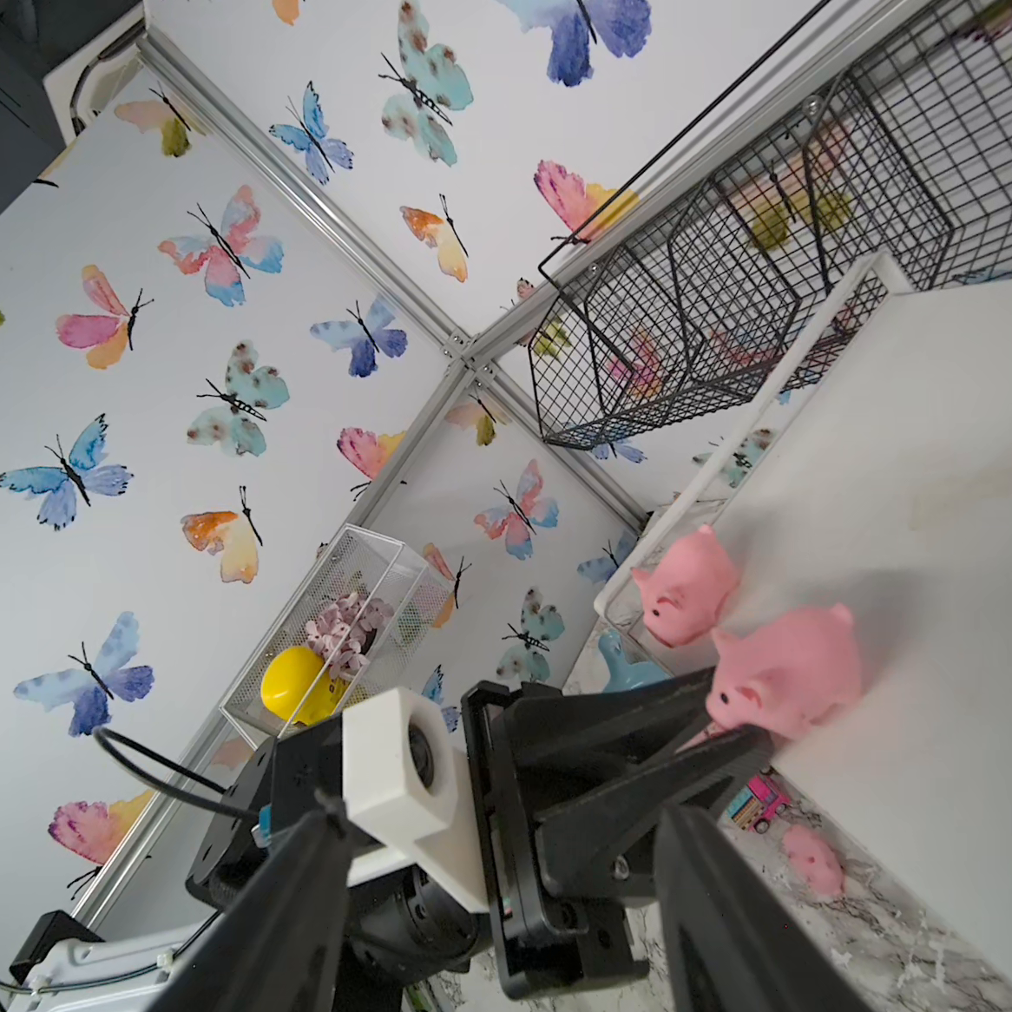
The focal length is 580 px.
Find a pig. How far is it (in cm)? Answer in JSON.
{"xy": [686, 591], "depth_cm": 23.9}
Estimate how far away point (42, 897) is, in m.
0.669
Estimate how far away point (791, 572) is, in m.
0.229
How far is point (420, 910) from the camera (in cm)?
22.1
